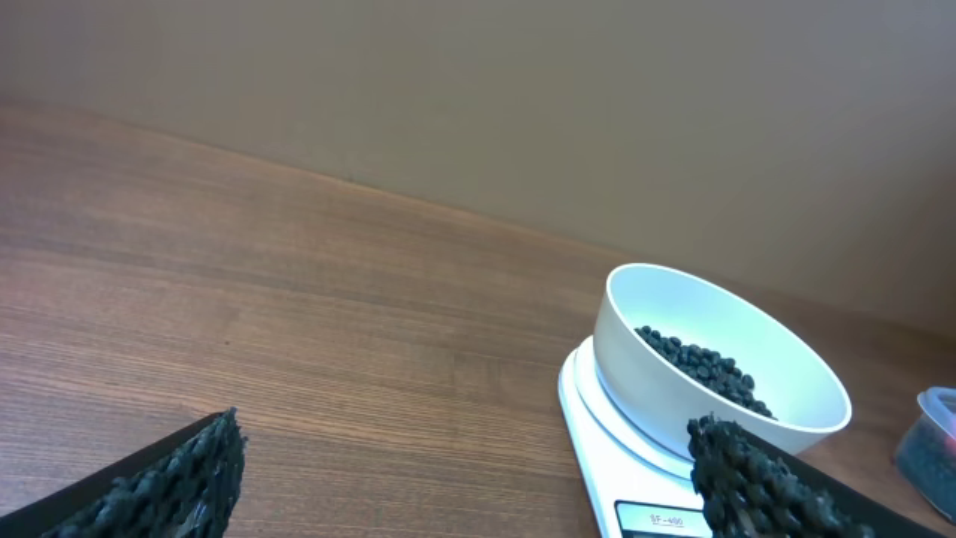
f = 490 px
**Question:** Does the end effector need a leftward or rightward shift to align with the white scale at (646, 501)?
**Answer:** right

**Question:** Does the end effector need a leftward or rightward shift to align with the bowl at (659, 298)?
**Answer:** right

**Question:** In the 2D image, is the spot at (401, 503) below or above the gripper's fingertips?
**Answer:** below

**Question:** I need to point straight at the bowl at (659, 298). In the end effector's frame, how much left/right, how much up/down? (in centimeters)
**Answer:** 14.8 right, 12.4 down

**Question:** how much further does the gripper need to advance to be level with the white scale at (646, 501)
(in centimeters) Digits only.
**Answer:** 12.7

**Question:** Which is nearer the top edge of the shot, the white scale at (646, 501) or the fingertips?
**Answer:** the fingertips

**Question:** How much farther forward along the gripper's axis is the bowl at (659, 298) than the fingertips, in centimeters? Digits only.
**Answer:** 27.8

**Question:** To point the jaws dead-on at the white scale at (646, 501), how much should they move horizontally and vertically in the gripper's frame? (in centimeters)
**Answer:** 9.9 right, 17.7 down

